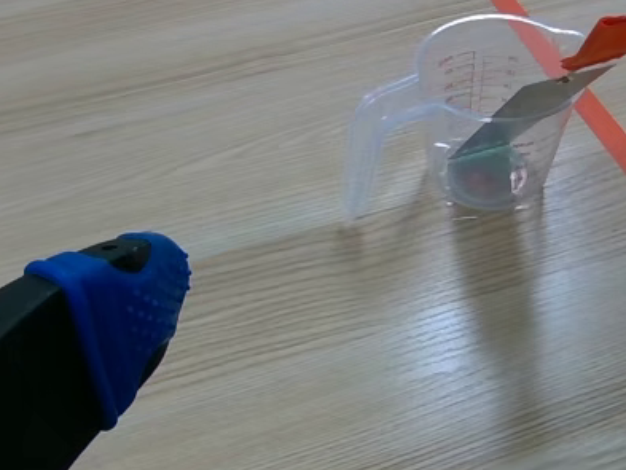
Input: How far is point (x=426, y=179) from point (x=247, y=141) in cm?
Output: 12.7
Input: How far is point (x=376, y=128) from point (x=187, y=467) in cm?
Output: 19.3
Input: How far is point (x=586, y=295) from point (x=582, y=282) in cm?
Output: 0.8
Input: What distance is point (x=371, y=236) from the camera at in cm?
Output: 37.2
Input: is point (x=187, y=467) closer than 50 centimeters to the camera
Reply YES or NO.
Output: YES
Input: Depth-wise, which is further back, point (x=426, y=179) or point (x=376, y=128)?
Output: point (x=426, y=179)
